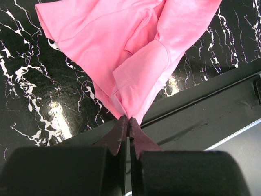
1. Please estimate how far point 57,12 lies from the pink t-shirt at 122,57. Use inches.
5.6 inches
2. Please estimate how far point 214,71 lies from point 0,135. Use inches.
19.0 inches
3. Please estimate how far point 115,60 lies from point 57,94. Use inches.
5.2 inches
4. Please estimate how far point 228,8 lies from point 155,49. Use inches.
11.1 inches
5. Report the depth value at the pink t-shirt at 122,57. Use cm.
32.0 centimetres
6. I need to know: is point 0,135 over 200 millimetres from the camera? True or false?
true
